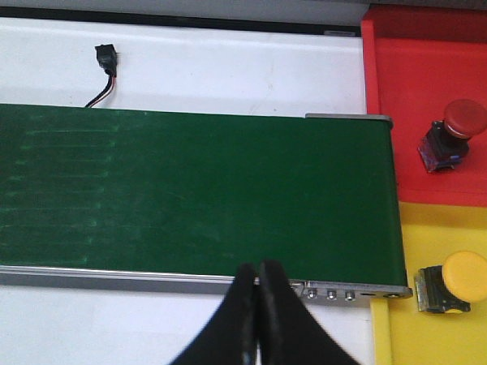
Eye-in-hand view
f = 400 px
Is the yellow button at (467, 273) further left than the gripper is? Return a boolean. false
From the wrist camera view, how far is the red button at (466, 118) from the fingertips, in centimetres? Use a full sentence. Measured at the fingertips, my distance to the red button at (466, 118) is 31 cm.
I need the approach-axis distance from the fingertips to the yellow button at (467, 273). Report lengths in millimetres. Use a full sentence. Measured along the approach axis, the fingertips are short of the yellow button at (467, 273) by 157 mm.
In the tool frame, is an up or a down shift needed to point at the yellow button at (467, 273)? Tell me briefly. Move the gripper down.
